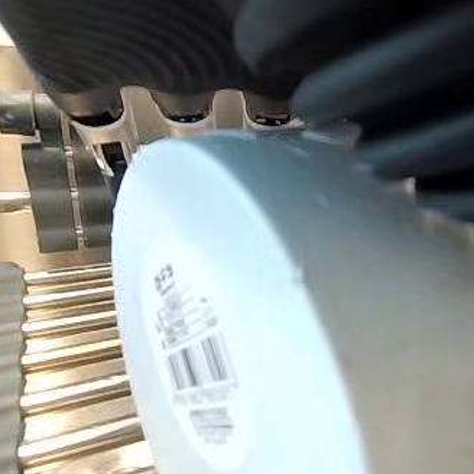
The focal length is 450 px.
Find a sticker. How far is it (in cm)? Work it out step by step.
Location: (187, 320)
Edge pixels: (167, 245), (230, 469)
Size in pixels = sqrt((230 - 167)**2 + (469 - 245)**2) = 233 px
Physical size ~ 3.6 cm
Depth = focal length * physical size / size in pixels = 450 * 3.6 / 233 = 7.0 cm
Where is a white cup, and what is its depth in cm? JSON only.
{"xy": [367, 382], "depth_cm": 5.0}
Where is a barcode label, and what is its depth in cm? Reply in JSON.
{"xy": [197, 364], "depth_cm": 7.2}
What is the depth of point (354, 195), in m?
0.06
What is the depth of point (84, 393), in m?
0.12
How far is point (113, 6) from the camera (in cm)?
7.1
